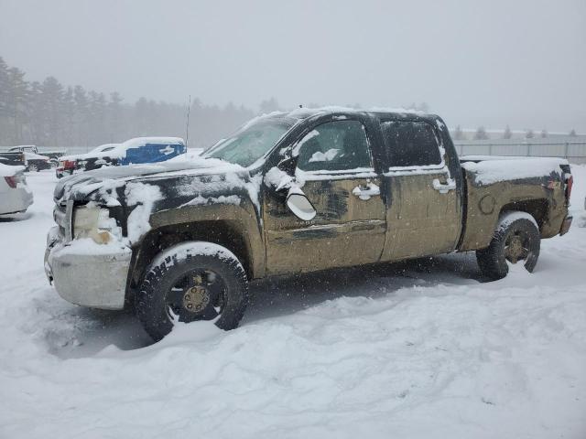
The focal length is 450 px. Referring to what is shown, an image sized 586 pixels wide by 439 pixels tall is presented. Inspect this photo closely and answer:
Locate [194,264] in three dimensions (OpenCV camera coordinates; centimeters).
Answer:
(-74, 34, 341)

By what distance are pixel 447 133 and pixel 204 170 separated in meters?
2.51

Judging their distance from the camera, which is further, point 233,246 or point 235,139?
point 235,139

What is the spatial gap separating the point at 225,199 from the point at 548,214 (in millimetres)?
3869

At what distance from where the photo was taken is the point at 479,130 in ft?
182

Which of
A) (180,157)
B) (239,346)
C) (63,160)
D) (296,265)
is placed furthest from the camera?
(63,160)

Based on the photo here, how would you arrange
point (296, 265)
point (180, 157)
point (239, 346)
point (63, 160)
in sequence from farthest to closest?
point (63, 160) → point (180, 157) → point (296, 265) → point (239, 346)

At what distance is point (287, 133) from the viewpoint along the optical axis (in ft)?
12.7

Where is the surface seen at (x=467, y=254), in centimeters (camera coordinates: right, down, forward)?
(243, 49, 631)

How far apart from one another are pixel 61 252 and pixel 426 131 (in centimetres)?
346

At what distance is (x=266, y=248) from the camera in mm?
3707

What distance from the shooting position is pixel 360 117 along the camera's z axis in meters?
4.18

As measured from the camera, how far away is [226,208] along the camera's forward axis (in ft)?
11.6

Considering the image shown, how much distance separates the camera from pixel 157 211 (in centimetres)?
333

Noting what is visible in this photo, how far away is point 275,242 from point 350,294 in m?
1.27

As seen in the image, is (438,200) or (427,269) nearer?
(438,200)

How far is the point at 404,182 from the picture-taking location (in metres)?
4.22

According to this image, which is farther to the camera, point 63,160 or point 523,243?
point 63,160

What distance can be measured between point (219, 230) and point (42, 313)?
1857 mm

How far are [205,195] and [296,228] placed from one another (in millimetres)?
799

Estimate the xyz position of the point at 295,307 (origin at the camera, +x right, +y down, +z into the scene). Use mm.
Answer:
(22, 831, 4270)

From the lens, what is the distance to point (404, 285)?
484 centimetres

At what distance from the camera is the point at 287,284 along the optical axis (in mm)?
5004
